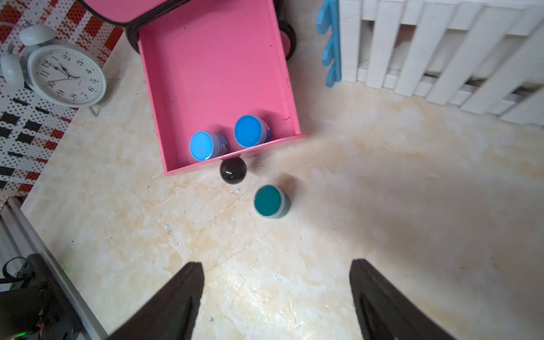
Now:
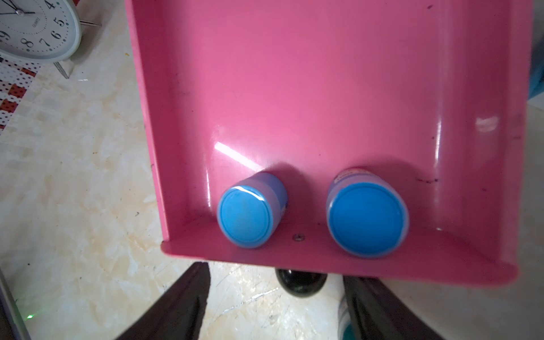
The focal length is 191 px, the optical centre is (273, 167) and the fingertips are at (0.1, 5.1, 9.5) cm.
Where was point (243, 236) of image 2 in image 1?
[201, 154]
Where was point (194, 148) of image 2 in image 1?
[179, 129]
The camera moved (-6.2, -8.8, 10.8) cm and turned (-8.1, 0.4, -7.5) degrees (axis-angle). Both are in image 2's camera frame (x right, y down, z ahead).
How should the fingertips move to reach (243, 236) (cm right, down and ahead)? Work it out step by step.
In image 1: (201, 154)
Lens distortion: small
Without the rotation = (201, 154) rotated by (8.1, -0.4, 7.5) degrees = (202, 117)
Shift in y = 117 - 236 = -119 px
Pixels from centre = 117 - 167 = -50 px
Depth = (focal length × move down - pixels from centre × move ahead) / shift = (191 × (-8.8) - (-50) × 10.8) / (-119) = (-1680.8 - (-540)) / (-119) = -1140.8 / (-119) = 9.6 cm
Right of the camera ≈ -1.5 cm
Down from the camera ≈ 3.2 cm
Offset = (right, down, depth) - fingertips = (-1.5, 3.2, 9.6) - (0.1, 5.1, 9.5) = (-1.6, -1.9, 0.1) cm
Between the fingers? maybe
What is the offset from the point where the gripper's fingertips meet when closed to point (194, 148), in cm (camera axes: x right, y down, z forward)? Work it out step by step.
In image 1: (179, 129)
Lens distortion: small
Without the rotation = (179, 129) rotated by (8.1, -0.4, 7.5) degrees = (181, 87)
Shift in y = 87 - 148 = -61 px
Pixels from centre = 87 - 167 = -80 px
Depth = (focal length × move down - pixels from centre × move ahead) / shift = (191 × (-8.8) - (-80) × 10.8) / (-61) = (-1680.8 - (-864)) / (-61) = -816.8 / (-61) = 13.4 cm
Right of the camera = (x - centre x) × depth / focal length = (194 - 273) × 13.4 / 191 = -5.5 cm
Down from the camera = (y - centre y) × depth / focal length = (148 - 167) × 13.4 / 191 = -1.3 cm
Offset = (right, down, depth) - fingertips = (-5.5, -1.3, 13.4) - (0.1, 5.1, 9.5) = (-5.6, -6.4, 3.9) cm
Between the fingers? no
